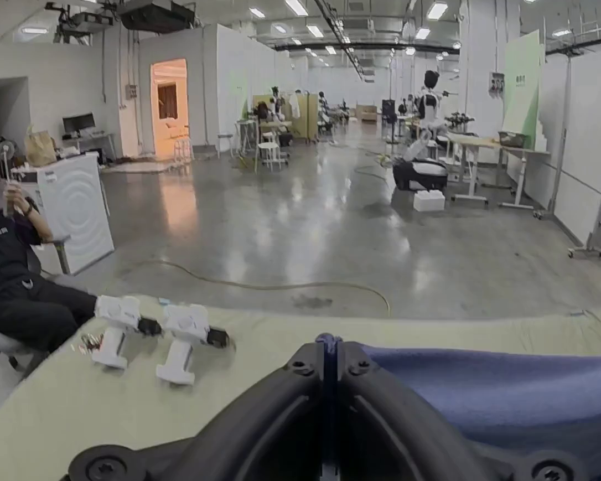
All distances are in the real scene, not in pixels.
A straight line from the spot at column 267, row 55 to the spot at column 409, row 54 would be 327cm long.
A straight line from the spot at column 439, row 40 to the spot at column 265, row 89 would be 415cm long.
A straight line from the spot at column 477, row 101 to the spot at column 467, row 121 would be 180cm long.
The camera sees the spot at column 576, row 222 at a depth of 217cm.
Comparing the spot at column 439, row 40 and the spot at column 467, row 121, the smaller distance from the camera belongs to the spot at column 467, row 121.
The camera is separated from the spot at column 477, row 101 by 450cm.
